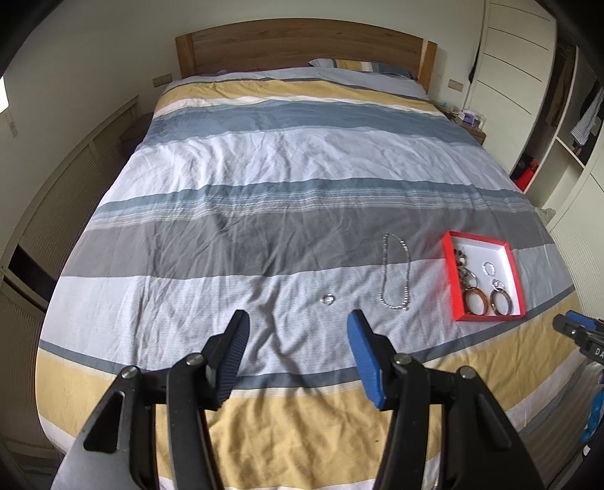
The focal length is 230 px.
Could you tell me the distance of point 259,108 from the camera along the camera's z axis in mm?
888

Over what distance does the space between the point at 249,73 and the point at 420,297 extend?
4.581 feet

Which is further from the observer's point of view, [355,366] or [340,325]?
[340,325]

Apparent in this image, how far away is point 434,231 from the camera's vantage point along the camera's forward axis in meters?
0.48

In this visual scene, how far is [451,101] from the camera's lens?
1.37m

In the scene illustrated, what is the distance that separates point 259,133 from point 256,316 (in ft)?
2.10

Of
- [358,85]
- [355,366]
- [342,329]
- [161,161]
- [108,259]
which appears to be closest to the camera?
[355,366]

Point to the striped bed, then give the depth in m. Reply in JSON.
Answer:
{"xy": [264, 169], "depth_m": 0.597}

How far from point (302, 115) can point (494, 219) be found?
2.648 feet

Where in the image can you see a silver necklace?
(396, 271)

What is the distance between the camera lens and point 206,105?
90.4 cm

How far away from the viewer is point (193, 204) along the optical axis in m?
0.51

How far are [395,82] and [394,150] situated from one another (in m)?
0.89

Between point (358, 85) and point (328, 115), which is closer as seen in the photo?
point (328, 115)

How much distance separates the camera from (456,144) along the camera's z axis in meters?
0.78

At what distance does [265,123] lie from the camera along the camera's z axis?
786 mm

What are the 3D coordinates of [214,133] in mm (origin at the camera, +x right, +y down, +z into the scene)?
(-317, -452, 747)

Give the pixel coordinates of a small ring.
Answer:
(327, 299)

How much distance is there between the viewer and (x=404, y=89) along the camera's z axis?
1082 mm

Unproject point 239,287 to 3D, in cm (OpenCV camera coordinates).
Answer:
(-10.3, 5.8, 39.4)
